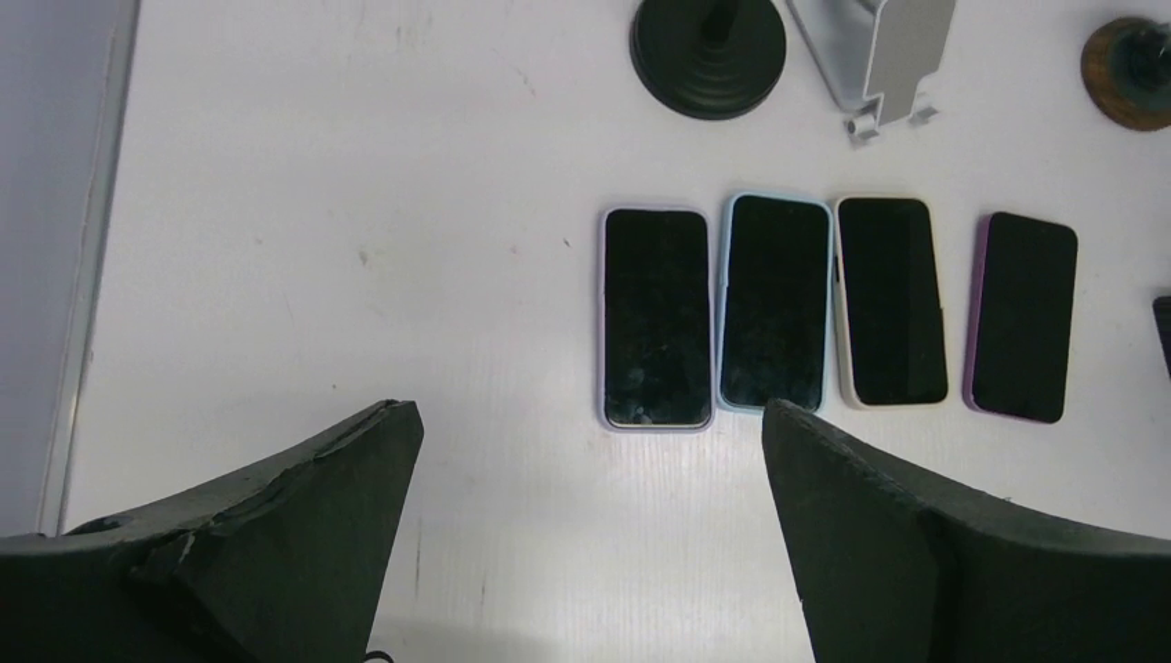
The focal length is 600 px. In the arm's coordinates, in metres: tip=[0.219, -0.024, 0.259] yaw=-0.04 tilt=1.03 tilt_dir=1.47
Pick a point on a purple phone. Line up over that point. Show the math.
Purple phone: pixel (1026, 247)
Going straight down, the gripper lands at: (550, 423)
Offset right in the picture: about 0.342 m
Offset up in the picture: about 0.127 m
Picture right, in the arm's axes = (cos(yaw), sin(yaw)) = (cos(-0.04), sin(-0.04)) = (0.999, -0.040)
Picture up, in the arm's axes = (-sin(yaw), cos(yaw)) = (0.040, 0.999)
Move = offset right * picture right + offset up * picture up = 0.342 * (0.999, -0.040) + 0.127 * (0.040, 0.999) = (0.347, 0.113) m
Goal = tip + move = (0.219, -0.024) + (0.347, 0.113) = (0.566, 0.089) m
Distance to move = sqrt(0.347^2 + 0.113^2) = 0.365 m
Already lined up (within 0.02 m)? 0.365 >= 0.02, so no
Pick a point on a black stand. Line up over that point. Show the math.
Black stand: pixel (704, 42)
Going straight down, the gripper lands at: (550, 423)
Offset right in the picture: about 0.103 m
Offset up in the picture: about 0.264 m
Picture right, in the arm's axes = (cos(yaw), sin(yaw)) = (cos(-0.04), sin(-0.04)) = (0.999, -0.040)
Picture up, in the arm's axes = (-sin(yaw), cos(yaw)) = (0.040, 0.999)
Move = offset right * picture right + offset up * picture up = 0.103 * (0.999, -0.040) + 0.264 * (0.040, 0.999) = (0.113, 0.260) m
Goal = tip + move = (0.219, -0.024) + (0.113, 0.260) = (0.332, 0.236) m
Distance to move = sqrt(0.113^2 + 0.260^2) = 0.283 m
Already lined up (within 0.02 m)? 0.283 >= 0.02, so no
